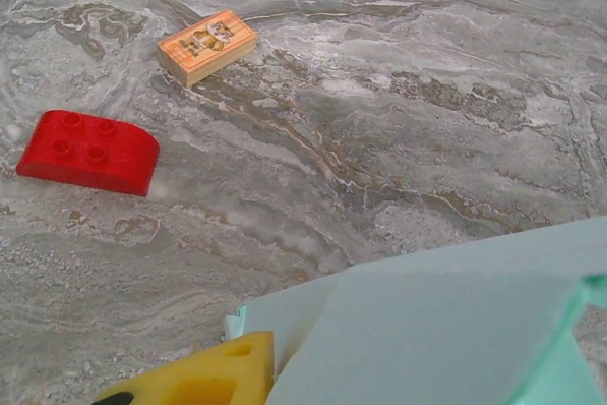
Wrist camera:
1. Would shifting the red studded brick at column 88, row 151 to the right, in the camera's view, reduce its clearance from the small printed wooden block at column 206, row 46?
yes
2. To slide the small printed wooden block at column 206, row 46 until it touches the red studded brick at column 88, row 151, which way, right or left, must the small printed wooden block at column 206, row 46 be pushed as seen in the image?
left
